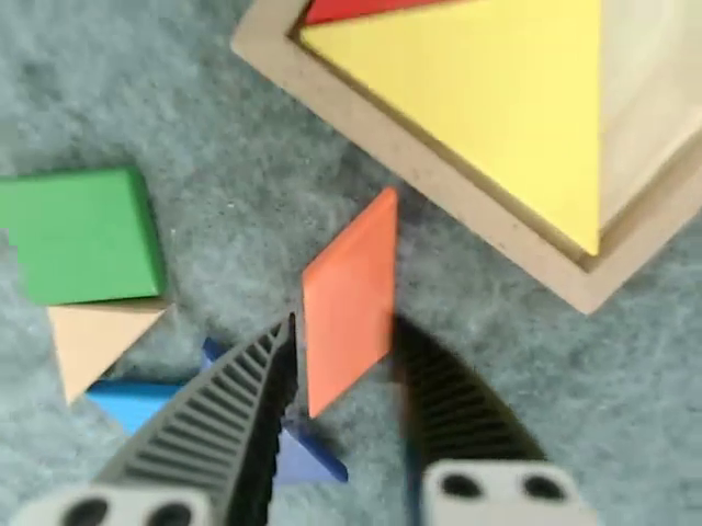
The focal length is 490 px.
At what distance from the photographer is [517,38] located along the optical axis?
0.116 m

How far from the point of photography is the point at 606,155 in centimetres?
12.7

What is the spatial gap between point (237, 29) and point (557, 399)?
0.468 feet

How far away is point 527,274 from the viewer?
0.143 m

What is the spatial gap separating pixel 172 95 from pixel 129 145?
19mm

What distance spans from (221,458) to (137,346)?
0.277 ft

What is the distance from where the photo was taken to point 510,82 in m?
0.120

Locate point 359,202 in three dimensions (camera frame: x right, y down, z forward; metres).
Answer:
(0.003, -0.018, 0.134)

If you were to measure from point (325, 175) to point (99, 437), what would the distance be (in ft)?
0.410

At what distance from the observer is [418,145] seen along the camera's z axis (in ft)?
0.394

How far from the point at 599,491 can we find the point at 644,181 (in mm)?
114

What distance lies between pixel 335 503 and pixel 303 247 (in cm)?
10.0

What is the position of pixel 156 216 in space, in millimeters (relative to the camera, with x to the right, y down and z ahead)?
(-53, -14, 136)

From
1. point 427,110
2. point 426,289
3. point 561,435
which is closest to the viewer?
point 427,110

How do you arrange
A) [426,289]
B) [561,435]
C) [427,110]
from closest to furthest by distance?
[427,110] → [426,289] → [561,435]

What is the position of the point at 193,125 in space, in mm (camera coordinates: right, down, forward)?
(-40, -37, 128)

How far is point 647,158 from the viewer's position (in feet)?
0.419

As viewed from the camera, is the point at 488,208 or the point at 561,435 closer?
the point at 488,208

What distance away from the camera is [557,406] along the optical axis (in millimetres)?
161

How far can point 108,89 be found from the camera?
129 millimetres

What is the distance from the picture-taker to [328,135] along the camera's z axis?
0.417 ft

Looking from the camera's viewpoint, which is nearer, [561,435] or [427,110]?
[427,110]
